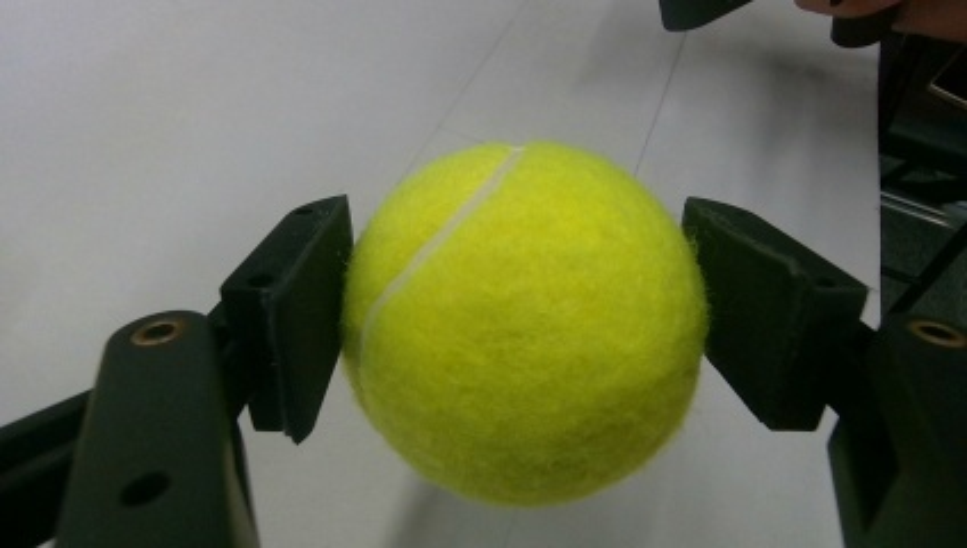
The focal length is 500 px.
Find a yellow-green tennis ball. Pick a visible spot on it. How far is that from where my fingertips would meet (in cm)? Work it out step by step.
Where the fingertips would meet: pixel (504, 252), depth ≈ 10.8 cm
Yellow-green tennis ball: pixel (525, 313), depth ≈ 7.9 cm
Forward = object depth - fingertip depth = 7.9 - 10.8 = -2.9 cm
Right of the fingertips ≈ 0.2 cm
Down from the fingertips ≈ 1.1 cm
Straight-line distance = √(forward² + right² + down²) = √((-2.9)² + 0.2² + 1.1²) = 3.1 cm
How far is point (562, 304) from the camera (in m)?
0.079
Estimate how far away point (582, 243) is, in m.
0.081
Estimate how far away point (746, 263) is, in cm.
9.0
